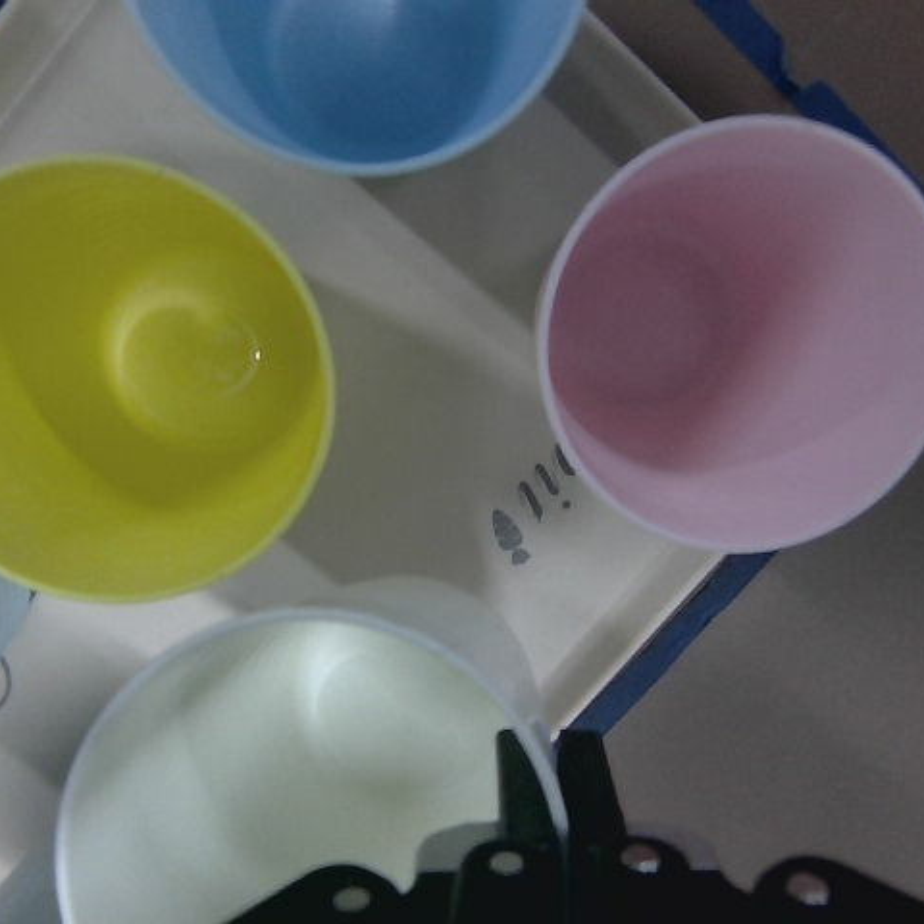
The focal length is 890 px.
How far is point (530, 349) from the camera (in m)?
0.231
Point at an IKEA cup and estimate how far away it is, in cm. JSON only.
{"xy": [102, 364], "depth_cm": 21.6}
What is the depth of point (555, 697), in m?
0.254
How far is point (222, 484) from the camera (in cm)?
21.4
